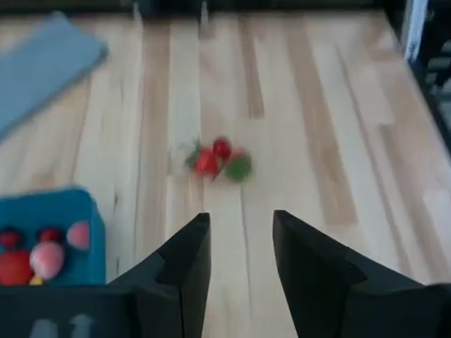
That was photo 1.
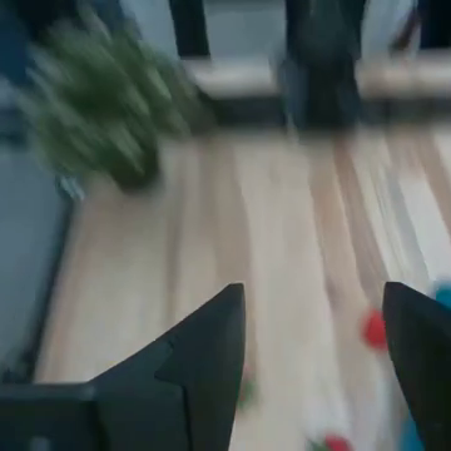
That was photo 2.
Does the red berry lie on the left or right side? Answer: right
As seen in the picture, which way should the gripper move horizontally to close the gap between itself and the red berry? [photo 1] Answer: left
